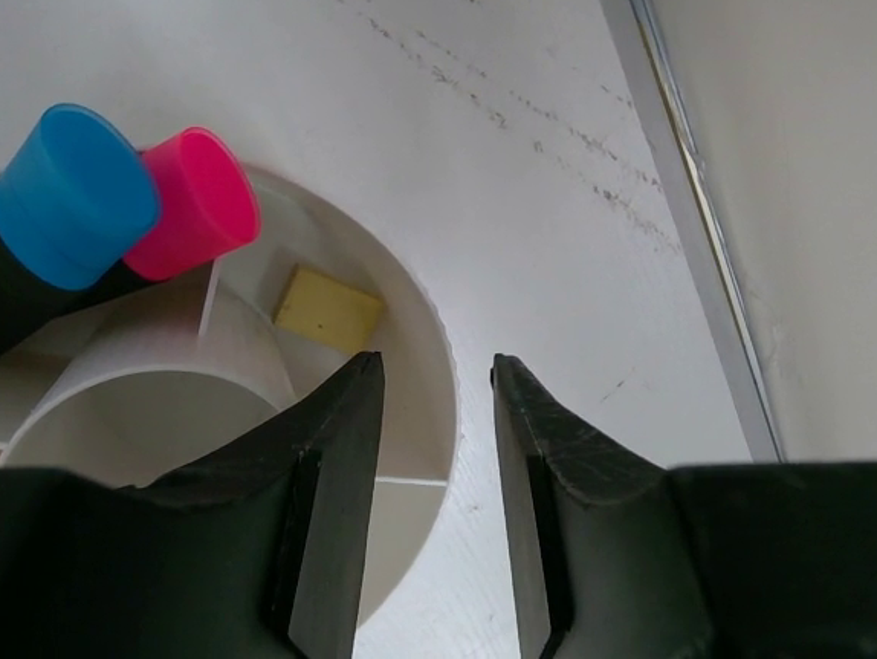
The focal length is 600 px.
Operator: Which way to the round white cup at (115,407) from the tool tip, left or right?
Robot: left
